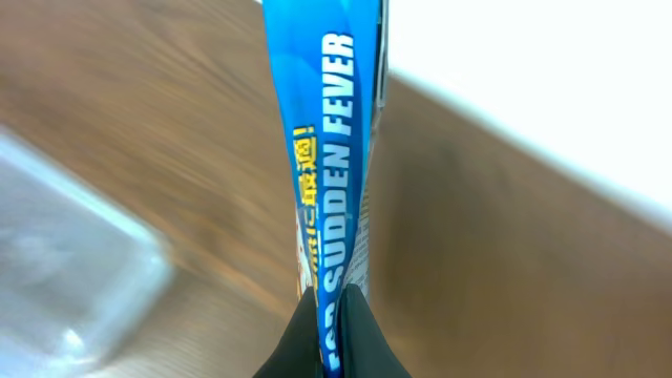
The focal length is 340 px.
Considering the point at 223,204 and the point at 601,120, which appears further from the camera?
the point at 601,120

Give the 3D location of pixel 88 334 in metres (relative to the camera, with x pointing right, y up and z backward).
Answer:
(-0.211, -0.127, -0.292)

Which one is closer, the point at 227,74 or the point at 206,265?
the point at 206,265

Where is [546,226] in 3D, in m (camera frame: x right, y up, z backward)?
(0.273, -0.050, -0.432)

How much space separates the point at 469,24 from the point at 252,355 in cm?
40.6

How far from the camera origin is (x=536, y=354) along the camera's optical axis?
14.37 inches

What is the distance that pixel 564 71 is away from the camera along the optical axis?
0.370 m

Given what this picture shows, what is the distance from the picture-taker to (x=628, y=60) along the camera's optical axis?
0.333 metres

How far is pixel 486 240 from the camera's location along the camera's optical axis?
40.6 centimetres

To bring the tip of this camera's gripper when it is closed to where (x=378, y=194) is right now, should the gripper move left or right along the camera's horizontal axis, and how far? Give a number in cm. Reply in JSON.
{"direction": "right", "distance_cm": 5.4}

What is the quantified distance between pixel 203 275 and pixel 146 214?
8.5 centimetres

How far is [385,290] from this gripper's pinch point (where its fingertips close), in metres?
0.280

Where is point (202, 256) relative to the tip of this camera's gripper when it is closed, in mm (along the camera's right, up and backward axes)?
(-129, -34, -240)

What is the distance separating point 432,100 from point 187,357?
41.8cm

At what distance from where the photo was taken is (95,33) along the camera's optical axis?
1.330 feet

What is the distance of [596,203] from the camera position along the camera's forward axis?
0.463 meters

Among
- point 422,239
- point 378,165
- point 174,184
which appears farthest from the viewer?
point 378,165

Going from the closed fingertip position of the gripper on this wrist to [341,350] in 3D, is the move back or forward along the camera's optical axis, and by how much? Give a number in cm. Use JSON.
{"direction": "back", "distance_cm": 2.5}

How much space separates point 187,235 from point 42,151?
0.561ft

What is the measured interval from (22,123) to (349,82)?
42.1cm

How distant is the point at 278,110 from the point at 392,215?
0.609 feet

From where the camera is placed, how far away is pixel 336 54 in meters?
0.084

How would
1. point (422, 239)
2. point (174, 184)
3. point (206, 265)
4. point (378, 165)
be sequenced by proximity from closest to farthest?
point (206, 265) < point (174, 184) < point (422, 239) < point (378, 165)

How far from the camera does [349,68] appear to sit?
8.4 cm

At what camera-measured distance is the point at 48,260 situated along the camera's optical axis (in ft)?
1.007

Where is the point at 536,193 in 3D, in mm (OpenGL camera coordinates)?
(269, -8, -448)

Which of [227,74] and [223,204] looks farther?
[227,74]
